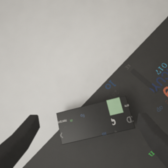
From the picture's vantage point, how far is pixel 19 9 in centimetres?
27.5

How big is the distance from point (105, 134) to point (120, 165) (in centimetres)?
5.9

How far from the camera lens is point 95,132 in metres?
0.18

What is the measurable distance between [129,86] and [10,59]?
223mm

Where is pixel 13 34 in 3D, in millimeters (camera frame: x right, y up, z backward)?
(-136, 96, -267)

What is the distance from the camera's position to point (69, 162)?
20.3 centimetres

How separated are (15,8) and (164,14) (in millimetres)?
284

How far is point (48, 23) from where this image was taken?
255 millimetres

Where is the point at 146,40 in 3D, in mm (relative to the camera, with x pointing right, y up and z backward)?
(102, 72, -210)

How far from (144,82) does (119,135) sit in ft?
0.29

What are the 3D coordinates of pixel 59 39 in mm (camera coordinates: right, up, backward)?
(-44, 82, -244)

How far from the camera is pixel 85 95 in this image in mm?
216

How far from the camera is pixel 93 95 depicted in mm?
213

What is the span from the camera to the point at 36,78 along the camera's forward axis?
24.0cm

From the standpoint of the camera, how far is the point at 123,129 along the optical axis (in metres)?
0.17

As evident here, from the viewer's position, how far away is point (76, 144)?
0.20 meters
